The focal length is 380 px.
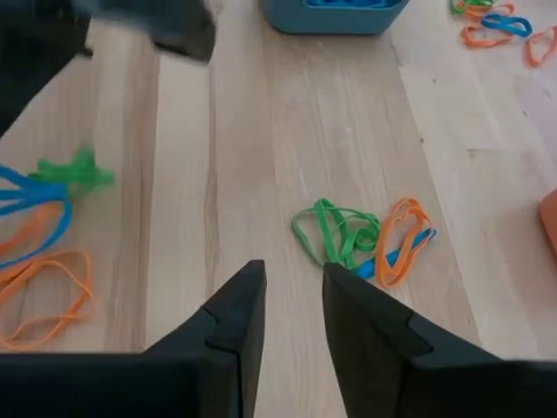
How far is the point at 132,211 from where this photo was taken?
25.8 centimetres

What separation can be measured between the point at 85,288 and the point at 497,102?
0.415 metres

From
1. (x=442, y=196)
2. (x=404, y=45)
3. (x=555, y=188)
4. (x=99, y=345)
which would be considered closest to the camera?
(x=99, y=345)

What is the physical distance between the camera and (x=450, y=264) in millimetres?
299

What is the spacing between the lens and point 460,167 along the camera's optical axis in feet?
1.131

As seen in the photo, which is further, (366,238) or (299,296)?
(366,238)

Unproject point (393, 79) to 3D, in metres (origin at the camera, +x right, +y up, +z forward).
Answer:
(0.114, 0.128, 0.377)

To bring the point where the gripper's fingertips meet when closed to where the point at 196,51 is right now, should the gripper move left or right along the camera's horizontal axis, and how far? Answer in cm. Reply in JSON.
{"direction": "left", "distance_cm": 3.7}

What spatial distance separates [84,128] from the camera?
0.277m

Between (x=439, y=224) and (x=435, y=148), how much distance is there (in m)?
0.078

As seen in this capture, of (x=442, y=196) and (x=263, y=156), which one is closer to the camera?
(x=263, y=156)

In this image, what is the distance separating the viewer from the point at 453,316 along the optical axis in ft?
0.918

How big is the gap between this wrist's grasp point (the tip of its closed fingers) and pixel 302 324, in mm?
154

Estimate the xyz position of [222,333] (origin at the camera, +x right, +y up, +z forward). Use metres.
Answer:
(-0.010, -0.021, 0.063)

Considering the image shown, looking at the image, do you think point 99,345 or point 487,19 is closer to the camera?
point 99,345

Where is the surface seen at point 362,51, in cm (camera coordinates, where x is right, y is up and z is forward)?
(8.5, 15.9, 38.4)

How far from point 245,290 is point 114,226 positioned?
7.82 inches

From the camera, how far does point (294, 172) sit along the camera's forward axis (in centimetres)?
30.3

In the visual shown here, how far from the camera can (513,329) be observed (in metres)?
0.287

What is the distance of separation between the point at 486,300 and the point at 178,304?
229 mm

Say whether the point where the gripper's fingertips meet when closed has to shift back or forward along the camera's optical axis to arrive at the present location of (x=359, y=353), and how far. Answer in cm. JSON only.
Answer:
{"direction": "back", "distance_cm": 3.1}

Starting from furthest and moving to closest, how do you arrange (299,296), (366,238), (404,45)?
(404,45) → (366,238) → (299,296)

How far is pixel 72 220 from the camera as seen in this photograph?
24.5 centimetres

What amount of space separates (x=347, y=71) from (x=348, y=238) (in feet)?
0.583

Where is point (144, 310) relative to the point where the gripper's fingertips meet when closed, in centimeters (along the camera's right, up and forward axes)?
(-9.0, -4.5, 12.3)

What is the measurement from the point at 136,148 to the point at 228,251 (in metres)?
0.106

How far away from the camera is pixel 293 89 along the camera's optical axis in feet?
1.116
